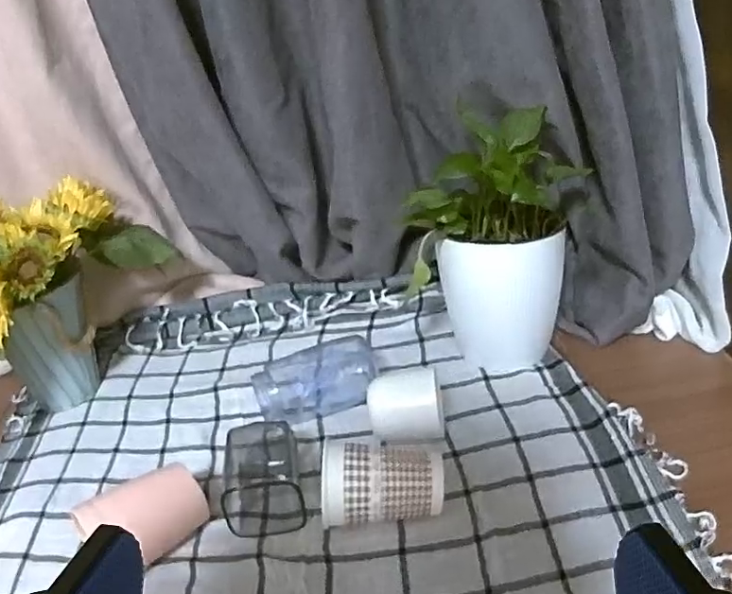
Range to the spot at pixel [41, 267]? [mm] Around 541 mm
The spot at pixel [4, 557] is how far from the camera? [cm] Around 43.5 cm
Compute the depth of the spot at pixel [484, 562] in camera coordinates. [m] Around 0.391 m
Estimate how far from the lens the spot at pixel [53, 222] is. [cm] Around 59.3 cm
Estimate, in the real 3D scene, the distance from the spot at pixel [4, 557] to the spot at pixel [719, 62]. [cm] Around 88.1 cm
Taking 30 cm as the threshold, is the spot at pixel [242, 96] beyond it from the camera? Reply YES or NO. YES
